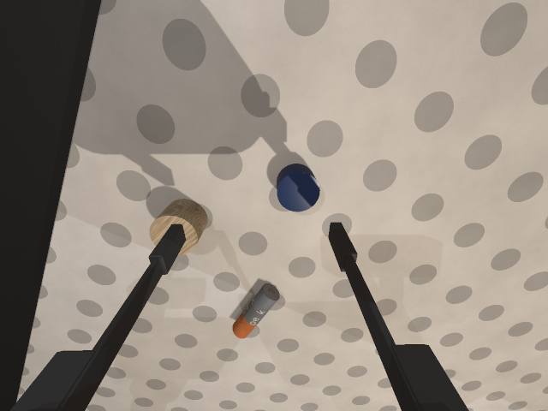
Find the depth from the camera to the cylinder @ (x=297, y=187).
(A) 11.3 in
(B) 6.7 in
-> B
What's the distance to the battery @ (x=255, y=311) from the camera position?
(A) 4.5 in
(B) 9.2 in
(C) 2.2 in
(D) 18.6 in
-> B
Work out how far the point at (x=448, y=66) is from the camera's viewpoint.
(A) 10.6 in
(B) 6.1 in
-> B
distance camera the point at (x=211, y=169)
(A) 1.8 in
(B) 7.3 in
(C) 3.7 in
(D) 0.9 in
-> B
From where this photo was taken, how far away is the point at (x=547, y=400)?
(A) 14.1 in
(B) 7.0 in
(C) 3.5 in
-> A
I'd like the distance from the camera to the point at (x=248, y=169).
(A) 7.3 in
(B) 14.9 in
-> A
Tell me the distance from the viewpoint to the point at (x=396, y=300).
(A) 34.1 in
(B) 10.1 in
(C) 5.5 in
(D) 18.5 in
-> B
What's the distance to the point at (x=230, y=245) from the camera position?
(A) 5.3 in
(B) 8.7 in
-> B
